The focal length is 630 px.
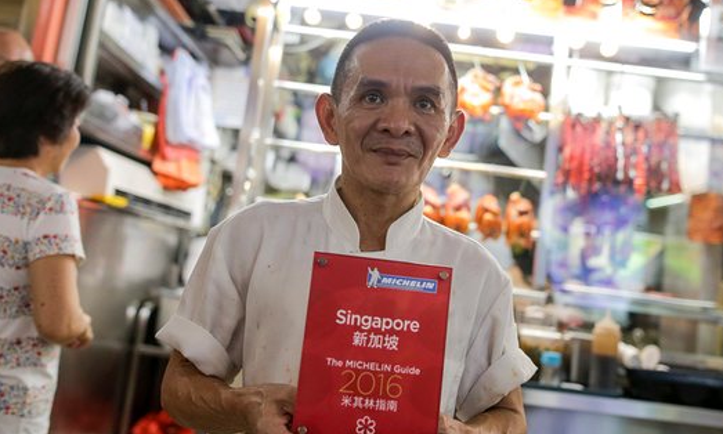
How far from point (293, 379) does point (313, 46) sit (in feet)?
12.0

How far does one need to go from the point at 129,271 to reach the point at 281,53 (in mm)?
1712

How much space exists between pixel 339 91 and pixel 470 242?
16.7 inches

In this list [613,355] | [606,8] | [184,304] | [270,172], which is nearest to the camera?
[184,304]

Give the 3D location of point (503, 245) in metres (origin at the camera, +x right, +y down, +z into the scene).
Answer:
(1.03, 0.20, 4.56)

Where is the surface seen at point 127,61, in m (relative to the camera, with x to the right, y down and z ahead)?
(-1.53, -1.02, 4.09)

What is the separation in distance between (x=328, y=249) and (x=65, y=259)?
38.7 inches

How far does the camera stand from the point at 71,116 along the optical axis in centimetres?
201

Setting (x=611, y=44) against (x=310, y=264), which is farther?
(x=611, y=44)

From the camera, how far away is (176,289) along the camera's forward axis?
14.9ft

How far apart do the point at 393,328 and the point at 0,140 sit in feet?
5.01

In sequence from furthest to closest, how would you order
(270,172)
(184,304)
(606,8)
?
1. (270,172)
2. (606,8)
3. (184,304)

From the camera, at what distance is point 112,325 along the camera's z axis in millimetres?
3743

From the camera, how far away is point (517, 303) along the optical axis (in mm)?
3927

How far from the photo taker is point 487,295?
130cm

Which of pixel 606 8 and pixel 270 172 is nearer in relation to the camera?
pixel 606 8

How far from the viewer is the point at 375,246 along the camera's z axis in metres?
1.31

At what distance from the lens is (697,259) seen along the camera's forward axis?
4.46 metres

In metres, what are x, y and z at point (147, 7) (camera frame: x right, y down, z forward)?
(-1.52, -1.48, 4.41)

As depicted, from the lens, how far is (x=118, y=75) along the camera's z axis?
458cm

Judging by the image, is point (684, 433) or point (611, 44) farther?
point (611, 44)

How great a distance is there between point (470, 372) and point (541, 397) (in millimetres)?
1714

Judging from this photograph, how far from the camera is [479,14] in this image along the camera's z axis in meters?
3.98
